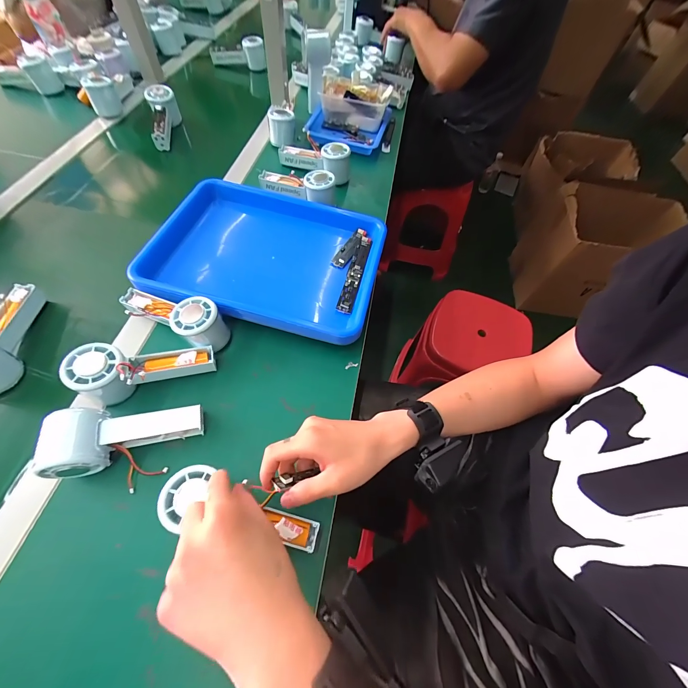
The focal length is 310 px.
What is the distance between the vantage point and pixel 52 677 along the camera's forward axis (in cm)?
26.3

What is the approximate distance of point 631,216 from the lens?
1239 mm

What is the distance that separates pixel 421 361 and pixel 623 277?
562 millimetres

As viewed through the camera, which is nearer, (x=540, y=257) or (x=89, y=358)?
(x=89, y=358)

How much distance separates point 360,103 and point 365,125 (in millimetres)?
47

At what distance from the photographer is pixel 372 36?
0.963m

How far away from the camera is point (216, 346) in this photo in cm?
41.2

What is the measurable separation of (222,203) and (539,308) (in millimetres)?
1395

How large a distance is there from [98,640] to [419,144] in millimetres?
1296

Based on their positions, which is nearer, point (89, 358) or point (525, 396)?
point (89, 358)

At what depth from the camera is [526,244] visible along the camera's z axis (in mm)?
1403

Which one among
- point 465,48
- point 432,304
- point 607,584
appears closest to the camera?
point 607,584

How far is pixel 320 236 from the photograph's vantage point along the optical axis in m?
0.567

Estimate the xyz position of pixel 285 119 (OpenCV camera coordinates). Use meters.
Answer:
(-0.127, -0.488, 0.664)

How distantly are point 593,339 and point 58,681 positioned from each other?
1.891 ft

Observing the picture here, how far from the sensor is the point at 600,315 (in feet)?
0.998

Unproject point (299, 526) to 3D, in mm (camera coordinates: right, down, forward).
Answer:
(-45, 183, 306)

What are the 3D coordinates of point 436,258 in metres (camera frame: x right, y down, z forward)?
(0.421, -0.392, 1.394)

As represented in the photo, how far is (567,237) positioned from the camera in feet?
3.831

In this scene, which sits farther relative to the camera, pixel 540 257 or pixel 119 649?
pixel 540 257

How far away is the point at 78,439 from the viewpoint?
0.306m

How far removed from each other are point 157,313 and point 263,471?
26.4 centimetres

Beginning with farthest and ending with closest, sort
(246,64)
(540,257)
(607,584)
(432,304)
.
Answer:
(432,304) → (540,257) → (246,64) → (607,584)
